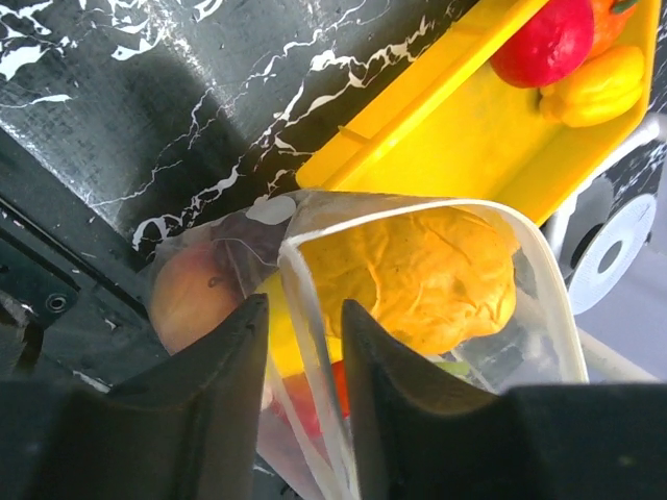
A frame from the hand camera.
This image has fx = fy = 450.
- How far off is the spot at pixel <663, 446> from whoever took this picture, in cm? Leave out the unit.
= 3.2
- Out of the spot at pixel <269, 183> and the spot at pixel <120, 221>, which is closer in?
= spot at pixel <120, 221>
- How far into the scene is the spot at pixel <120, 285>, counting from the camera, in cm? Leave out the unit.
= 31.0
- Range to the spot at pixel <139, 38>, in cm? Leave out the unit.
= 24.4
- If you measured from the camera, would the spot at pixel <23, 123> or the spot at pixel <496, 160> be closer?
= spot at pixel <23, 123>
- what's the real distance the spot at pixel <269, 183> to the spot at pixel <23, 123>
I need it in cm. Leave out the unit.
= 16.2
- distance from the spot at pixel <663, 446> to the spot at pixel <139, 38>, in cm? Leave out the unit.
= 28.2
